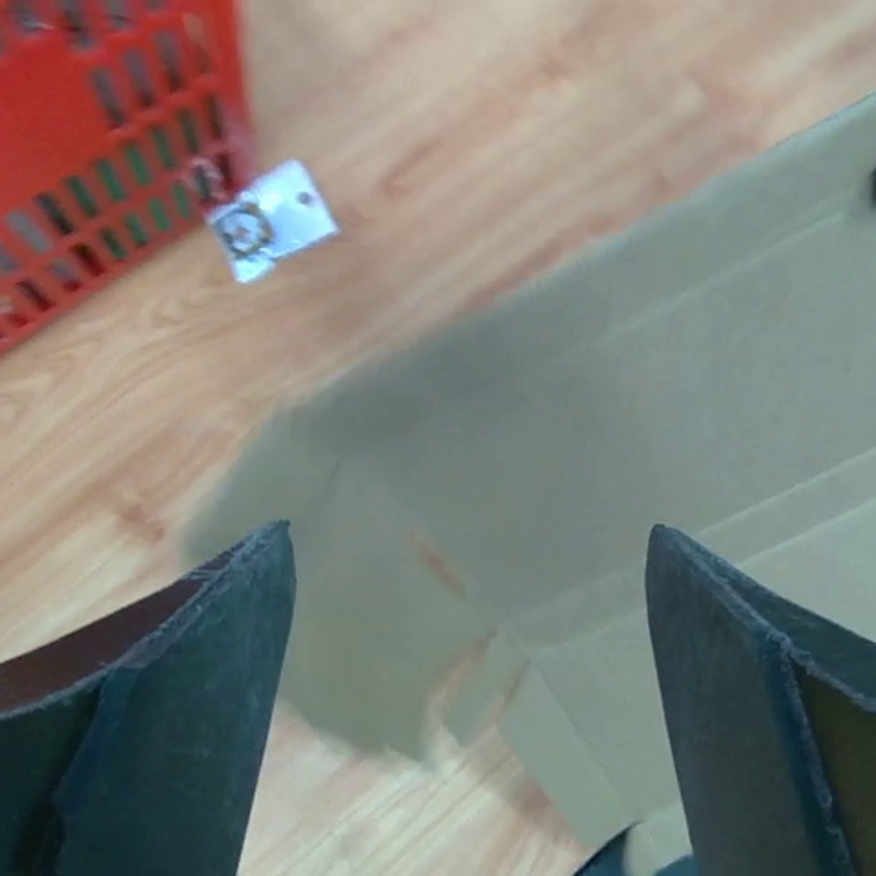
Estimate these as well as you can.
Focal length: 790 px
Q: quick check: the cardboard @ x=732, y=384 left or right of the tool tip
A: right
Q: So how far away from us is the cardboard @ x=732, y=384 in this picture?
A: roughly 21.8 centimeters
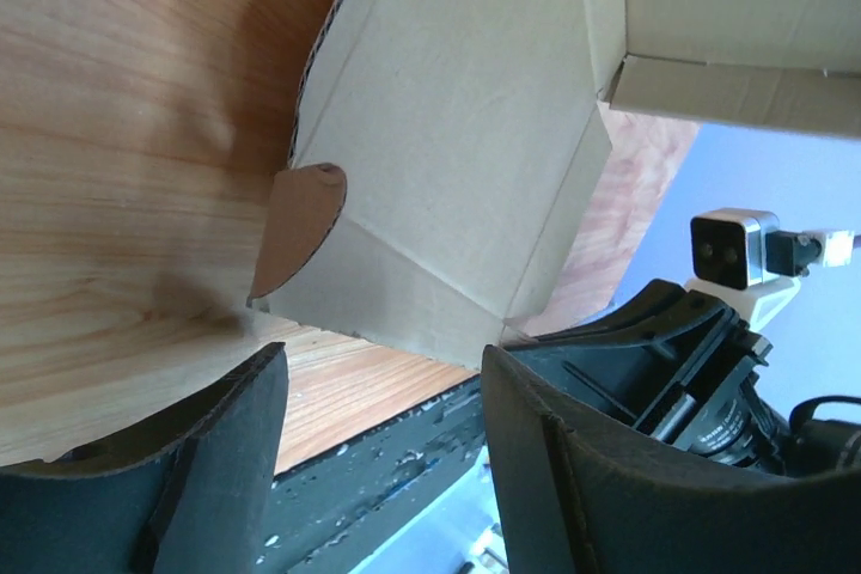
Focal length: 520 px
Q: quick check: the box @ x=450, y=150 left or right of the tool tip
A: right
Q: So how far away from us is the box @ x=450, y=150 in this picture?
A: roughly 17.1 centimeters
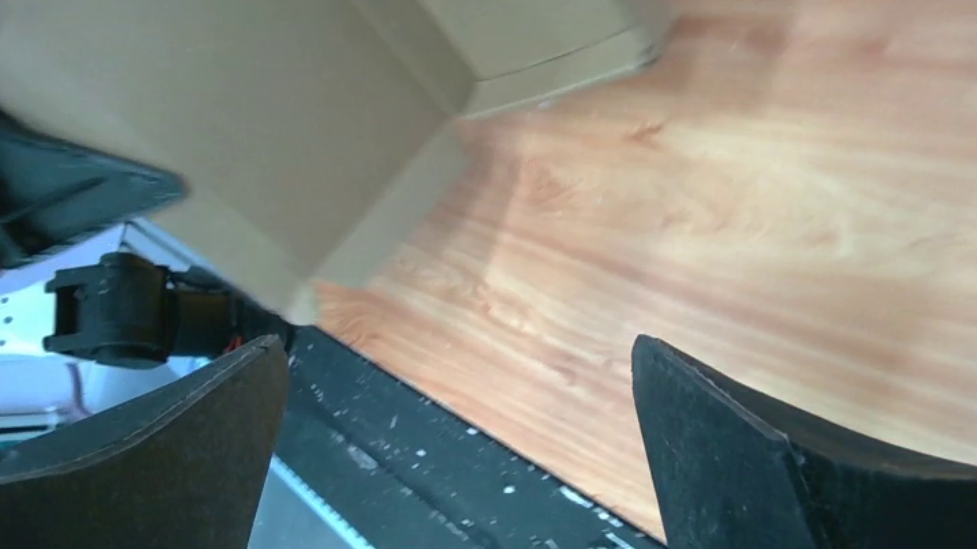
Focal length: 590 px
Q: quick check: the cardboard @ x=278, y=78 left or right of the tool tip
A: left
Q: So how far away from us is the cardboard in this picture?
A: roughly 30.0 centimeters
